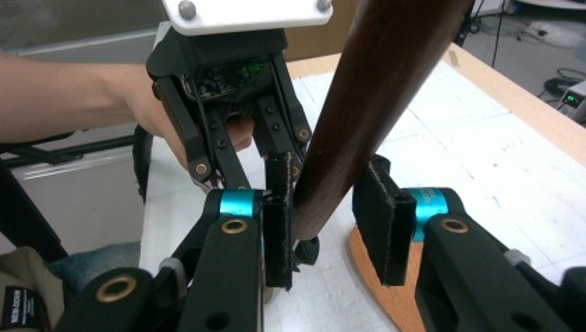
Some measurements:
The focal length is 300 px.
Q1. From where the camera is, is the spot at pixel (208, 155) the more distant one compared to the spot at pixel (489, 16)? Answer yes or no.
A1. No

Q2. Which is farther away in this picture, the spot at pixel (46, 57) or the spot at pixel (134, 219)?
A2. spot at pixel (46, 57)

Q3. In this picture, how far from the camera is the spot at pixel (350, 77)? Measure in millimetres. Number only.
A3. 60

